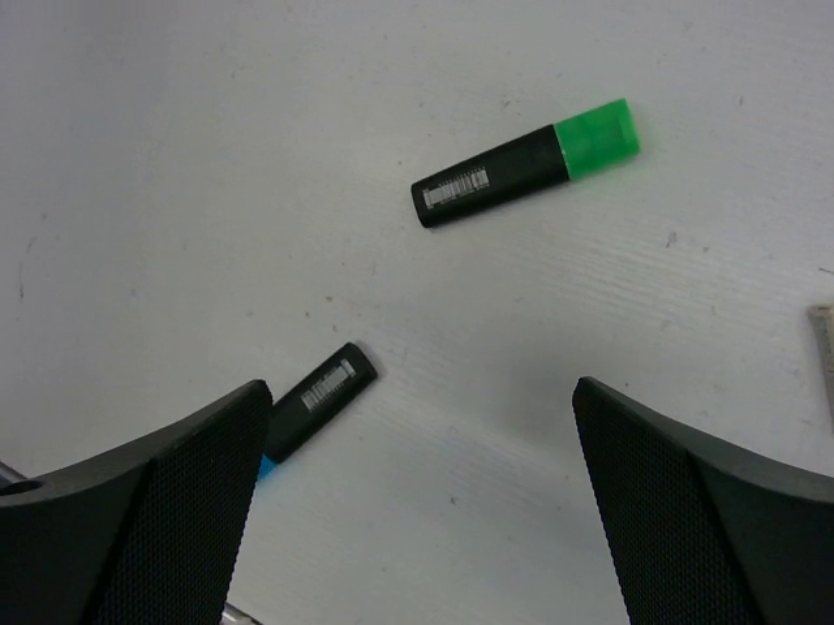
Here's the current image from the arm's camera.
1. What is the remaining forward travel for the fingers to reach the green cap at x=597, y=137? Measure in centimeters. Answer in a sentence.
Along the gripper's pointing direction, the green cap at x=597, y=137 lies ahead of the fingertips by 12.1 centimeters.
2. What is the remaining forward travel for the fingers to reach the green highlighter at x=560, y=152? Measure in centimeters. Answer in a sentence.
Along the gripper's pointing direction, the green highlighter at x=560, y=152 lies ahead of the fingertips by 11.9 centimeters.
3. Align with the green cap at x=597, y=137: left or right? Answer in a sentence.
Aligning the TCP with the green cap at x=597, y=137 requires a shift to the right.
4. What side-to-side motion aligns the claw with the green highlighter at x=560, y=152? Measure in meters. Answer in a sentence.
The lateral offset of the green highlighter at x=560, y=152 from the gripper fingertips is 0.060 meters right.
